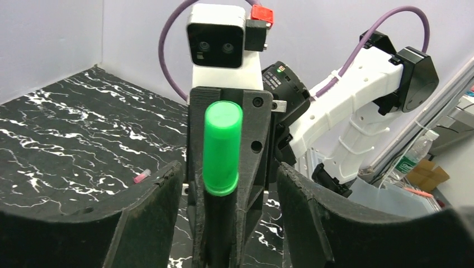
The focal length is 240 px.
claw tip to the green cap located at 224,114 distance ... 62 millimeters
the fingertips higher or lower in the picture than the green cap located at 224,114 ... lower
